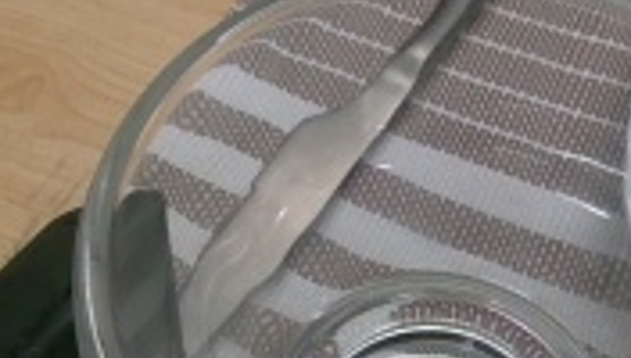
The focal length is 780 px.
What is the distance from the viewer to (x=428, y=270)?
144 mm

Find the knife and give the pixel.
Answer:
(403, 91)

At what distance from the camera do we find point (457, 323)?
0.481ft

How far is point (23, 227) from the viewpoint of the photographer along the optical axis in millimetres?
201

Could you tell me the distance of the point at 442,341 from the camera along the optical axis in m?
0.148

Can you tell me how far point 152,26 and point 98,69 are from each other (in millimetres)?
20

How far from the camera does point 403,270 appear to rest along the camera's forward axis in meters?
0.145

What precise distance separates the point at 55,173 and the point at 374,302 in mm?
102

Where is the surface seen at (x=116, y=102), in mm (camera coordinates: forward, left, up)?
(218, 54, 21)

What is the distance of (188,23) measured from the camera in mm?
229

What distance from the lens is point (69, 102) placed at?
0.723ft

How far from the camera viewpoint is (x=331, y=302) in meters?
0.146

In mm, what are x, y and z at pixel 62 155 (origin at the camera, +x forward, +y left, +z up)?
(211, 66, 6)
